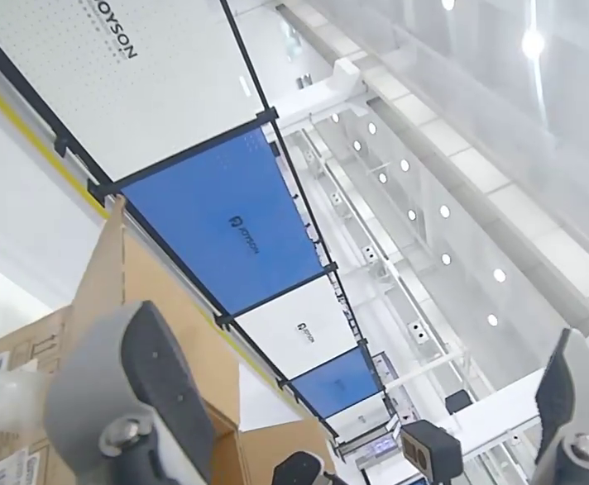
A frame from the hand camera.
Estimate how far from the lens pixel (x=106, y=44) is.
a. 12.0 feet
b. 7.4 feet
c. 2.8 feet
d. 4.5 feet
b
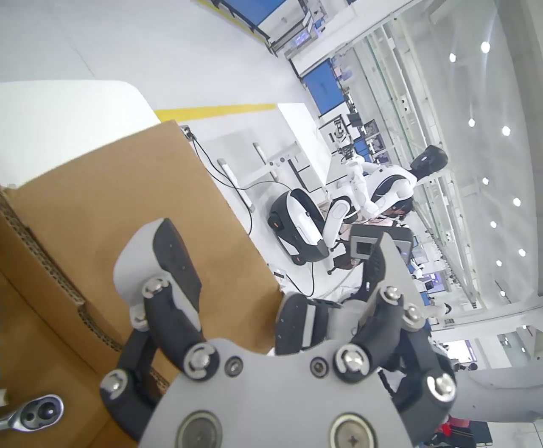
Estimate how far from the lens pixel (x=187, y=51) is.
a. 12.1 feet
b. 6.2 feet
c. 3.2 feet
b
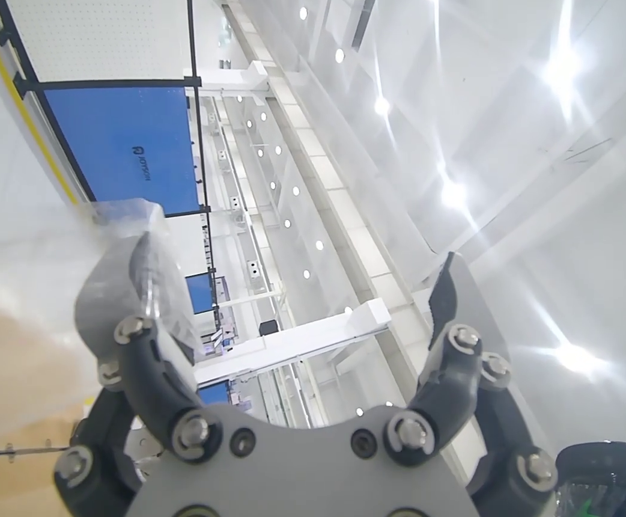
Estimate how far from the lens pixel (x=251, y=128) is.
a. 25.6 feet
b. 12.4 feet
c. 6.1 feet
a
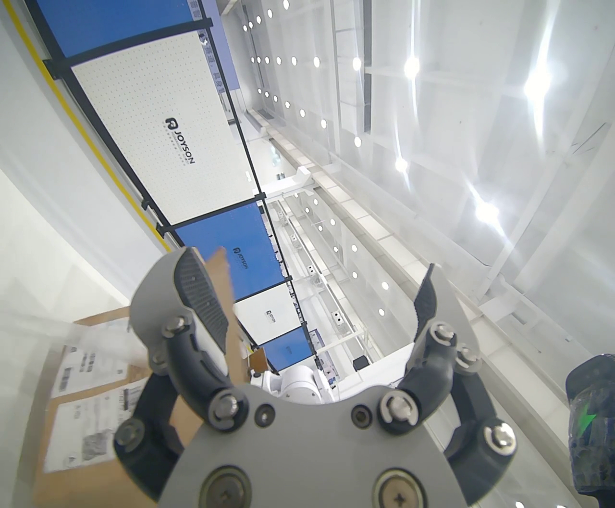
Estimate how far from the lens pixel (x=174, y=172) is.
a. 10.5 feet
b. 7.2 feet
b
